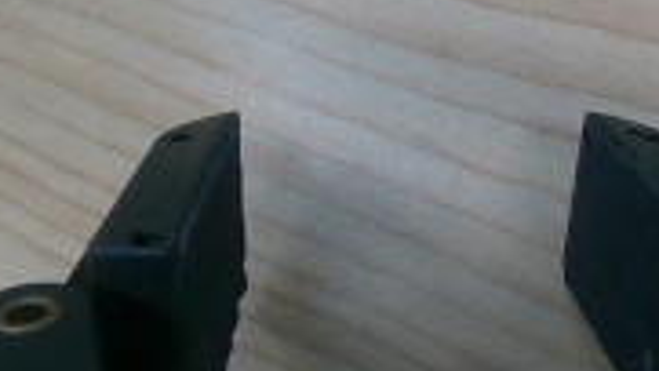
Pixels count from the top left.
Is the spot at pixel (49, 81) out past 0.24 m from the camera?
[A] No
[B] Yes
A
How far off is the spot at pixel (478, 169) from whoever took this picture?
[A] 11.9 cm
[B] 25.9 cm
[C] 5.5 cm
A
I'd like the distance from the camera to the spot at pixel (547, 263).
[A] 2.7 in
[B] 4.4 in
B
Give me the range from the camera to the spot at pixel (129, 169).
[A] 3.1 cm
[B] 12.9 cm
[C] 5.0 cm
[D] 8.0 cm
B
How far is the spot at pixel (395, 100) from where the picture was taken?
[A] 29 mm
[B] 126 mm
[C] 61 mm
B
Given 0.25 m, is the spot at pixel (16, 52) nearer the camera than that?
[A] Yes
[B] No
A
